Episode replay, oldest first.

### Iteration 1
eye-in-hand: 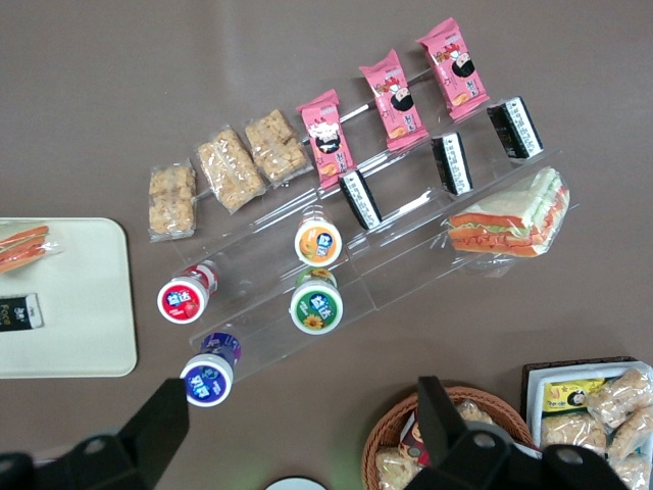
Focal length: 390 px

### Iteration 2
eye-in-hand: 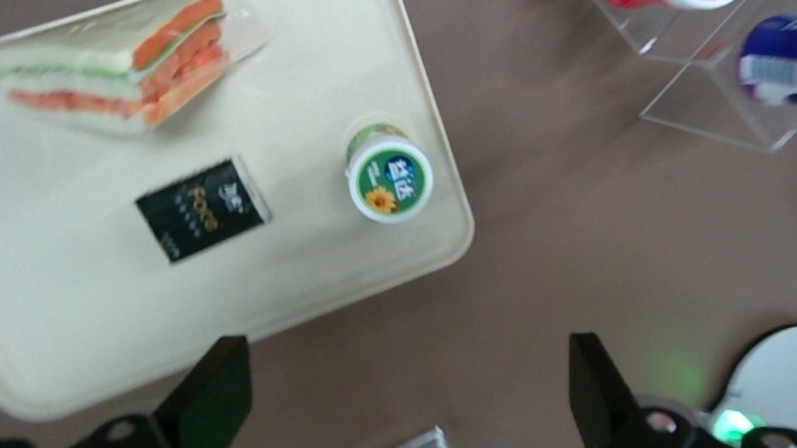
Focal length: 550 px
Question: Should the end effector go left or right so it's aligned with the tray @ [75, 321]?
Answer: left

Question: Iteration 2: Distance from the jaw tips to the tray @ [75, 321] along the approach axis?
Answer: 23.9 cm

